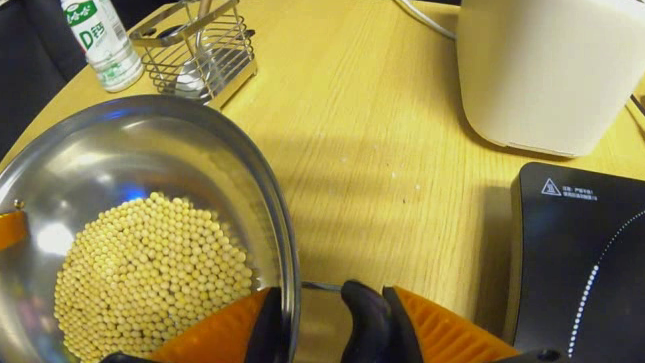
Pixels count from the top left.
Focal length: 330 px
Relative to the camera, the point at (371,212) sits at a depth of 23cm.
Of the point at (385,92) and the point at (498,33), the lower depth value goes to the point at (498,33).
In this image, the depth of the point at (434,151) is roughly 25cm.
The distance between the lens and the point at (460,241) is 20cm.
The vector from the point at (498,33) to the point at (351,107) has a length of 15cm.
